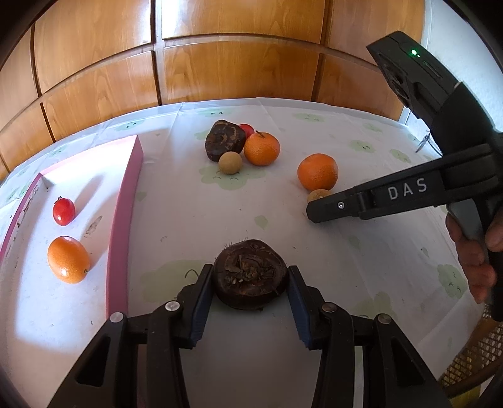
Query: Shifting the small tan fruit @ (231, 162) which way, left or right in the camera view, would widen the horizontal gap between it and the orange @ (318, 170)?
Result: left
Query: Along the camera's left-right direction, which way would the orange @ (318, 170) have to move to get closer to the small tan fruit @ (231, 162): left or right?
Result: left
